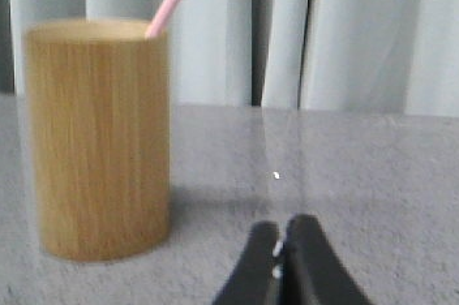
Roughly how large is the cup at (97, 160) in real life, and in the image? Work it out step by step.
Actual size: about 15.0 cm
Edge pixels: (95, 20), (100, 260)
Size in the image = sqrt((100 - 95)^2 + (260 - 20)^2) = 240 px
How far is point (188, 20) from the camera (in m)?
0.713
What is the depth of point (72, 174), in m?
0.356
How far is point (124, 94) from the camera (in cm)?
35.1
